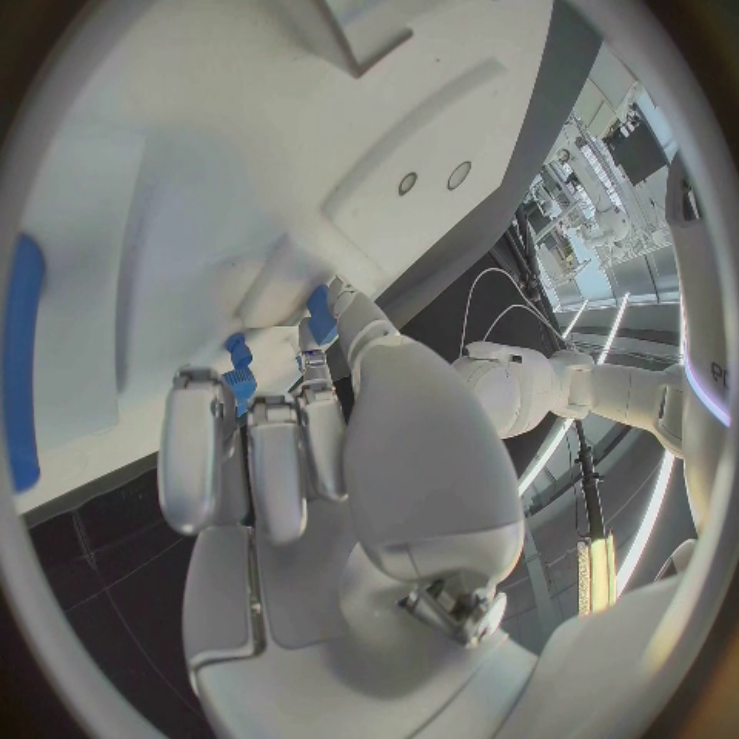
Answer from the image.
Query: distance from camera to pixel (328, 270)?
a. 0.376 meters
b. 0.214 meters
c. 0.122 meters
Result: c
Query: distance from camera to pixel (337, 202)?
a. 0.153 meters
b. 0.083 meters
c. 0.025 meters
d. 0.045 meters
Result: b
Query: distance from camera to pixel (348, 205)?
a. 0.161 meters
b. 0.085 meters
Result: b
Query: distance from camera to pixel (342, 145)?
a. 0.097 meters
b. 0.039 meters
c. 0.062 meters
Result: c
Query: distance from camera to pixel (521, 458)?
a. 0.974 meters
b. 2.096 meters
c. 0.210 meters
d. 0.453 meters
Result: a
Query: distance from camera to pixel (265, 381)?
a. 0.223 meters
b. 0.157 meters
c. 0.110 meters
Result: a
